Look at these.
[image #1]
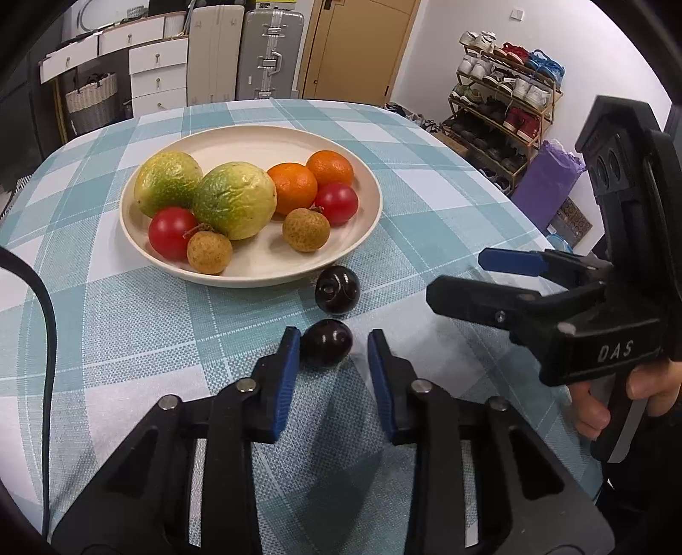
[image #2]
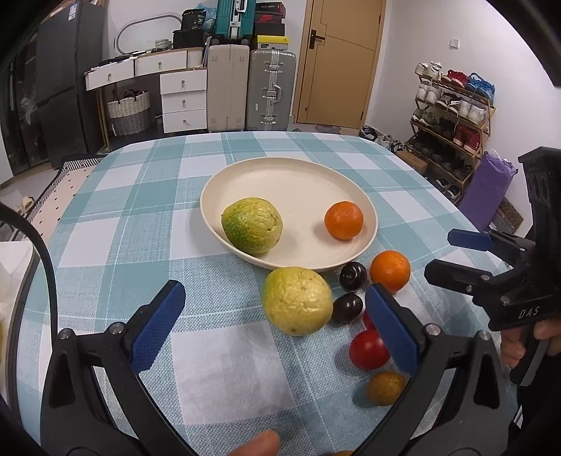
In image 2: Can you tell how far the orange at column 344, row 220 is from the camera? about 9.4 inches
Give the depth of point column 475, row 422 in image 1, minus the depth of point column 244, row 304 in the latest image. -5.0 inches
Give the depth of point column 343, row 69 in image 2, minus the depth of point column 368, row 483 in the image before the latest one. 82.7 inches
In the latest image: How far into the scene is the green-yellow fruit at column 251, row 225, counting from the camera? about 7.8 inches
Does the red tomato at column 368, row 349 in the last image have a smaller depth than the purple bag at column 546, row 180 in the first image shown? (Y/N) Y
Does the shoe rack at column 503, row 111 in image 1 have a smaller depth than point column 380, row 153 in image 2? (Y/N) N
